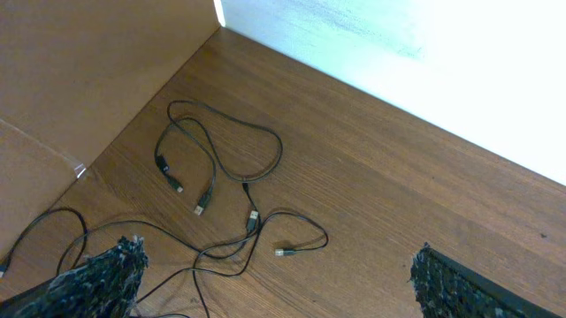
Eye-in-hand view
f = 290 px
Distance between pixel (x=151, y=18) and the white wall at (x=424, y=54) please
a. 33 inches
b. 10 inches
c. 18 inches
c.
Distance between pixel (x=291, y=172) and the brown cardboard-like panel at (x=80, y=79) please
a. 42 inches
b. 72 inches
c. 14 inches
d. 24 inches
c.
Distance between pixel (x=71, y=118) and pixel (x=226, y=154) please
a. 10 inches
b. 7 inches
a.
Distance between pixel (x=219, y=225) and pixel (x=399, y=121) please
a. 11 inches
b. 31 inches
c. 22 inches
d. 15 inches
d.
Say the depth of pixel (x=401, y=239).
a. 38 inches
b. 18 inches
b.
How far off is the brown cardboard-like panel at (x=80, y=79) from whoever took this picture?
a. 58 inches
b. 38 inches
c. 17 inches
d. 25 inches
c.
